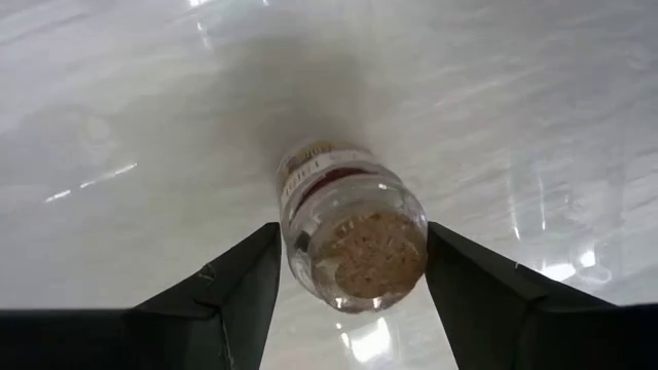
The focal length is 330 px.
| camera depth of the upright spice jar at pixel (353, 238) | 8.2cm |
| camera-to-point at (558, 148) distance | 15.5cm |
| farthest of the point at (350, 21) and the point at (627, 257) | the point at (627, 257) |
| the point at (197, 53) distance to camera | 11.3cm |
